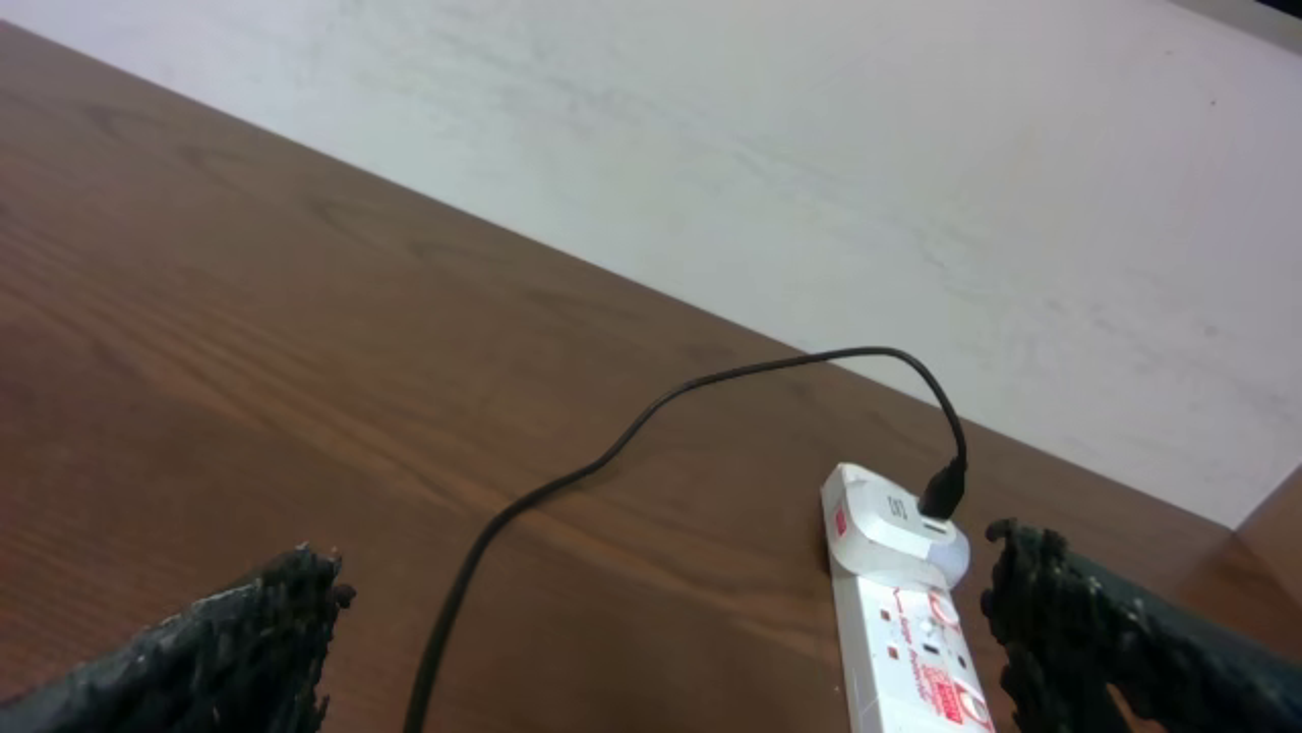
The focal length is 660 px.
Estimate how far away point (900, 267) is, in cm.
57.7
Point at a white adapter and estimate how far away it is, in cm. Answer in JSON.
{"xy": [898, 550], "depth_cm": 34.0}
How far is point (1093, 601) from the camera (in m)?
0.07
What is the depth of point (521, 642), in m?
0.27
